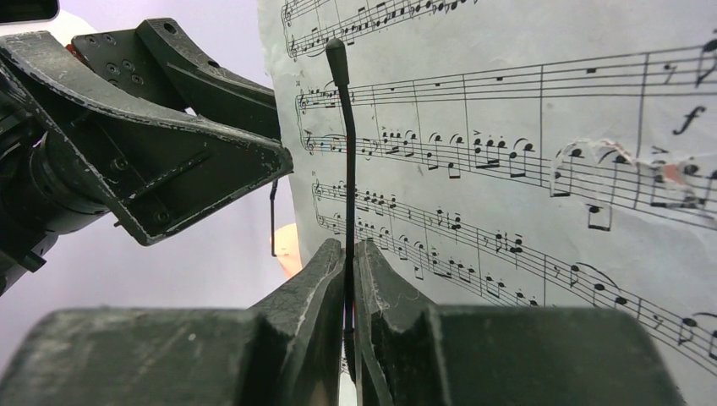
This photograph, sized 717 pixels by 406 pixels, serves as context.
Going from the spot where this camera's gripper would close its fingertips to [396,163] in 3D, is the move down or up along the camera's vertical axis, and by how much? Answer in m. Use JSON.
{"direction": "up", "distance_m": 0.036}

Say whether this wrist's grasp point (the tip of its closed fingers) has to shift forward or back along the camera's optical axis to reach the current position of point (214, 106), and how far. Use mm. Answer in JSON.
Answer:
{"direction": "forward", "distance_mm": 58}

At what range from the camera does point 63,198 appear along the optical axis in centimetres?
20.9

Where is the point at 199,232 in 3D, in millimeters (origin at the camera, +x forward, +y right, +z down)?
(674, -287, 55)

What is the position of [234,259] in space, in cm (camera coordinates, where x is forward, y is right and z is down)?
(72.2, -23.9, 11.2)

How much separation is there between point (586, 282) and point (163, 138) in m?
0.170

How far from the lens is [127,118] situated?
15.0cm

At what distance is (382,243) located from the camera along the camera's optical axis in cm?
19.2

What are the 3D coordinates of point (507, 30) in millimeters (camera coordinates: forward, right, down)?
(115, 48, -54)

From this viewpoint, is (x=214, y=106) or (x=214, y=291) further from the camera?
(x=214, y=291)

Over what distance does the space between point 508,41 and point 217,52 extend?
1.910 ft

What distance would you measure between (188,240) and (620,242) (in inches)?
26.99

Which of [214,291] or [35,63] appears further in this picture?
[214,291]

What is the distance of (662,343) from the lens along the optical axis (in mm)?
95

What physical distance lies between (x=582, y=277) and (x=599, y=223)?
0.060ft

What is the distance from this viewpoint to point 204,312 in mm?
34

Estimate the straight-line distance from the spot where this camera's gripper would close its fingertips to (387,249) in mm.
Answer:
46

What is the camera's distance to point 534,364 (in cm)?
3.1

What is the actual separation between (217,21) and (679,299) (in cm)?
65.2

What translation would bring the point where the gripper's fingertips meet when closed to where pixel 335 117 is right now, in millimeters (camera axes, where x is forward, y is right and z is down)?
(27, -7, -59)

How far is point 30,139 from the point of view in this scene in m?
0.214

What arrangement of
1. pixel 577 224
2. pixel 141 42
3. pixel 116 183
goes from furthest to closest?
pixel 141 42
pixel 116 183
pixel 577 224

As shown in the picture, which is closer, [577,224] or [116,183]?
[577,224]

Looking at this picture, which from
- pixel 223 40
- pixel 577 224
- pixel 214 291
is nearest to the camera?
pixel 577 224

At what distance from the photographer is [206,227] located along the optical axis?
26.71 inches

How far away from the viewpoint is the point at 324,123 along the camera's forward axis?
0.592 ft

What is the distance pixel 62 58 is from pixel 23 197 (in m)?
0.113
